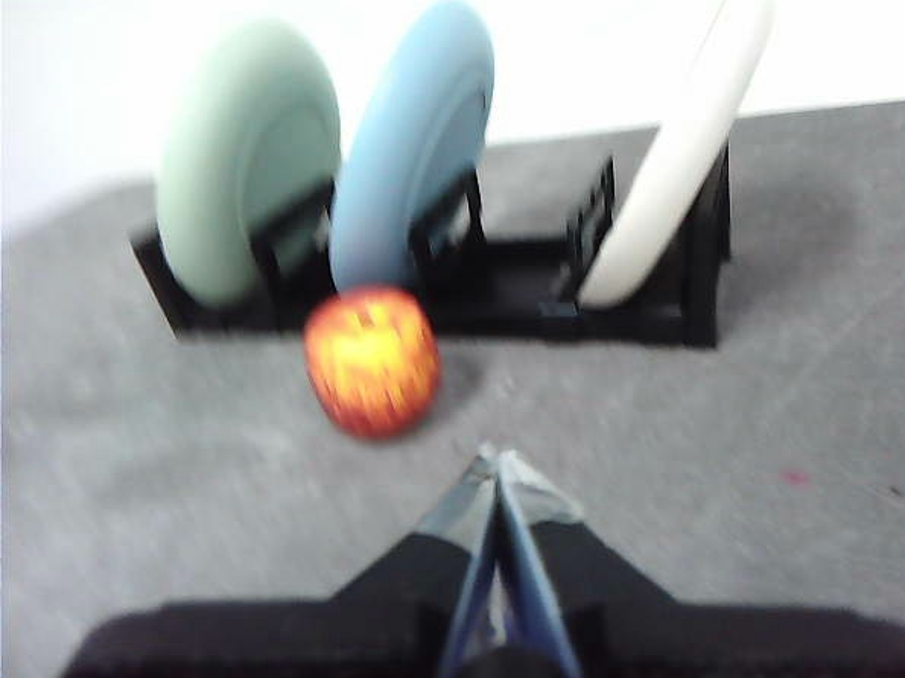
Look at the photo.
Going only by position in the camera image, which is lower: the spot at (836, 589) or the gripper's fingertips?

The spot at (836, 589)

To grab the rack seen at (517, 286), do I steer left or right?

Right

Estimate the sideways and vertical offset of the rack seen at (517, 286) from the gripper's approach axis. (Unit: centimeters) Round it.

Right 1 cm / down 7 cm

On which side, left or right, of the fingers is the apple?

Left

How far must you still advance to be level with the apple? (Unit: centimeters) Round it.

19 cm

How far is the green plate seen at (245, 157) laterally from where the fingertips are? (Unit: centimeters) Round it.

Left 15 cm

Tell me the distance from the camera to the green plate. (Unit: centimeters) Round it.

42 cm

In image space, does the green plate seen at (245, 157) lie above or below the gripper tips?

Above

